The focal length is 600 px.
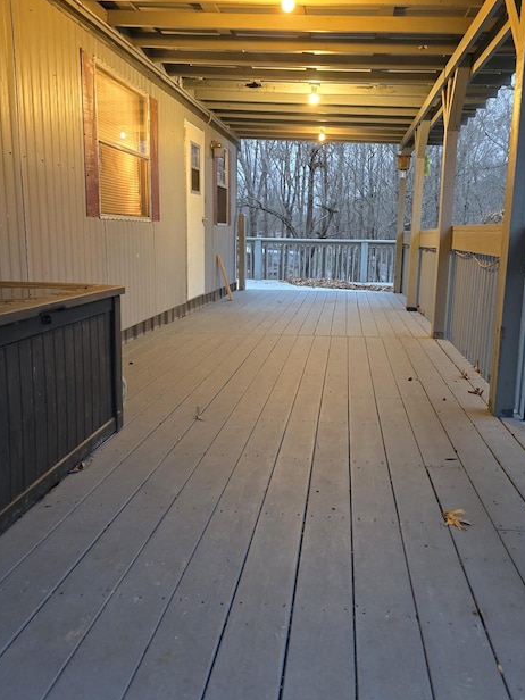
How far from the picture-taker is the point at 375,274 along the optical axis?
525 inches

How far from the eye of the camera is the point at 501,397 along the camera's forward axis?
145 inches

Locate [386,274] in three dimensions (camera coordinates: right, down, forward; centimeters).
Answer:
(278, -168, 1330)

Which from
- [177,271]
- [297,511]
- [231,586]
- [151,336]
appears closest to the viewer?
[231,586]

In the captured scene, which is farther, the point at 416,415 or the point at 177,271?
the point at 177,271

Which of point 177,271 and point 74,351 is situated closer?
point 74,351

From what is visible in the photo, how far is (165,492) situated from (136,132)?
4.43 meters

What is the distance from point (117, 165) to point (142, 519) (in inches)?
159

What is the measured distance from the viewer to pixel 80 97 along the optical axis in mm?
4566

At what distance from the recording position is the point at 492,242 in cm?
439

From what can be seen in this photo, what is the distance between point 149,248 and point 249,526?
4.52 meters

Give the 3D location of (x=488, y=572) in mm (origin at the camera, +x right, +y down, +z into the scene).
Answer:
(745, 734, 1956)

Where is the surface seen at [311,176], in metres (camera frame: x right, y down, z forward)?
(1.59, -5.53, 19.16)

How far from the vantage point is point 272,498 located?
2.51m

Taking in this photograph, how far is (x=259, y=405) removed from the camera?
3801mm

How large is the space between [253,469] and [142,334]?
12.1ft

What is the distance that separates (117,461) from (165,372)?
1809 mm

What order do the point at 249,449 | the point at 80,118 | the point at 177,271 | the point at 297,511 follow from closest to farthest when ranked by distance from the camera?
the point at 297,511, the point at 249,449, the point at 80,118, the point at 177,271

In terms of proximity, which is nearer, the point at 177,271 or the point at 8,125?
the point at 8,125

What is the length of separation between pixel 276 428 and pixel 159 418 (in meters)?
0.70

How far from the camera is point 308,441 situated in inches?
125

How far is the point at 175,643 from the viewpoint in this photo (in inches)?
63.2

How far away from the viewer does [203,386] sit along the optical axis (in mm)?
4232
